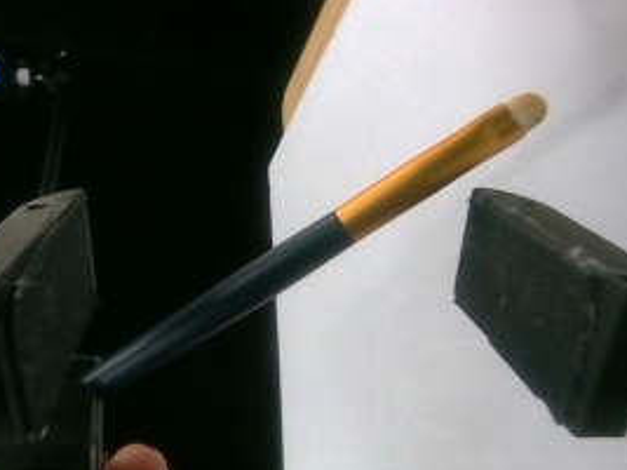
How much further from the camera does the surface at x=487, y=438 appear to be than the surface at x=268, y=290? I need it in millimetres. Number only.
138
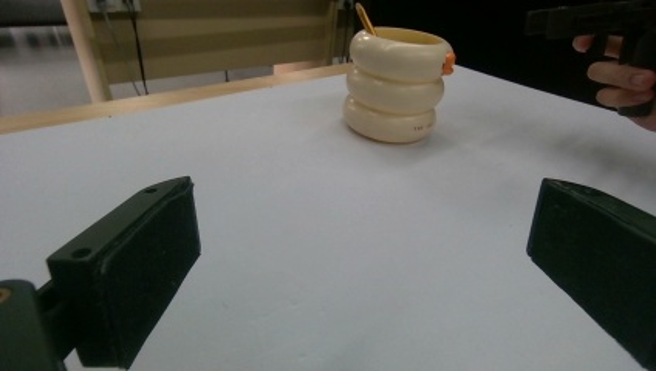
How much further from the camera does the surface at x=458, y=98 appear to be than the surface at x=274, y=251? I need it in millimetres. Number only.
274
